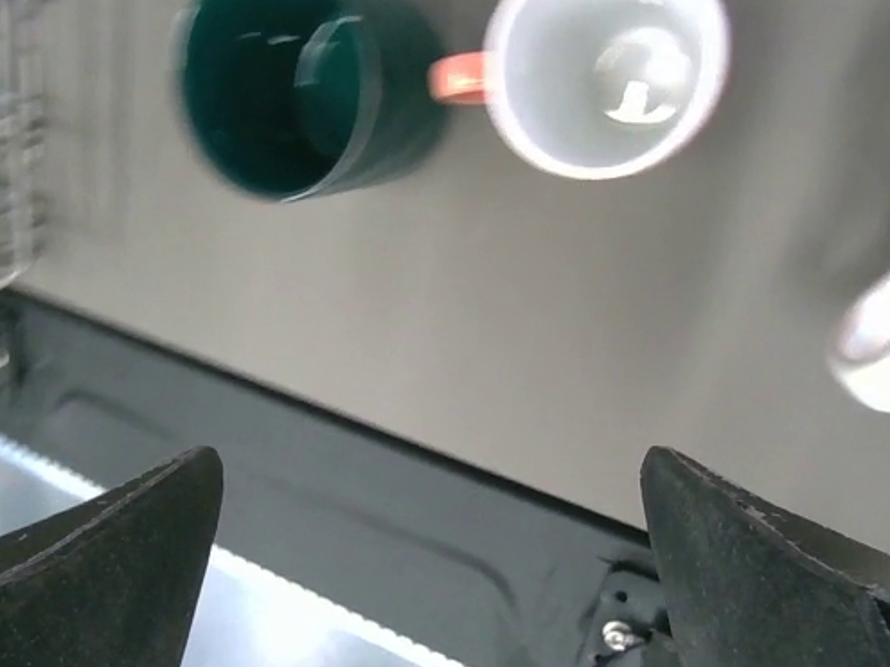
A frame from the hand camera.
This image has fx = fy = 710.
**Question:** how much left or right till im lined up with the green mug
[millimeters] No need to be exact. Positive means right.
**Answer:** -60

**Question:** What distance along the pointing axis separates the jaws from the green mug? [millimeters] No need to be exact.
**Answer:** 231

